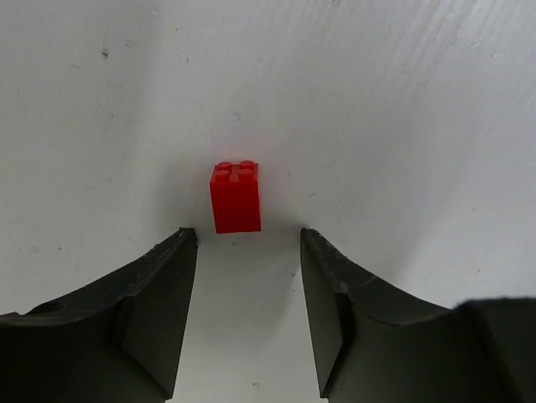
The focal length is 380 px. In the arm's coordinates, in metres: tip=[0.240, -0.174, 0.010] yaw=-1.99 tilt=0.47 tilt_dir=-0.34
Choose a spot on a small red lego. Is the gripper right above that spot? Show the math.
Small red lego: pixel (236, 197)
Spot straight below the gripper: (245, 235)
Error right in the image ≈ -0.001 m
Error up in the image ≈ 0.024 m
Image right, in the arm's axes = (cos(yaw), sin(yaw)) = (cos(-1.99), sin(-1.99)) = (-0.407, -0.913)
Image up, in the arm's axes = (-sin(yaw), cos(yaw)) = (0.913, -0.407)
Move = error right × image right + error up × image up = -0.001 × (-0.407, -0.913) + 0.024 × (0.913, -0.407) = (0.022, -0.009) m
Goal = tip + move = (0.240, -0.174) + (0.022, -0.009) = (0.262, -0.183) m
Distance to move = √(0.022² + (-0.009)²) = 0.024 m
Lined up (within 0.02 m)? 0.024 ≥ 0.02, so no
